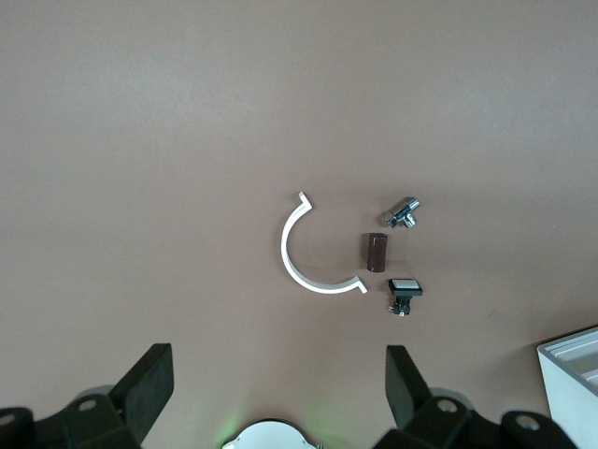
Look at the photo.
Question: What is the depth value of the surface at 103,161?
Answer: 22.2 inches.

Question: What's the camera depth reading for the surface at 288,422?
Answer: 27.5 inches.

Question: Checking: how far is the surface at 436,402 from my camera right now?
Answer: 4.2 inches.

Question: Which of the surface at 47,24 and the surface at 42,241 is the camera farther from?
Answer: The surface at 42,241.

Question: Any idea how far the surface at 412,128 is from the surface at 42,241?
Answer: 24.7 inches.

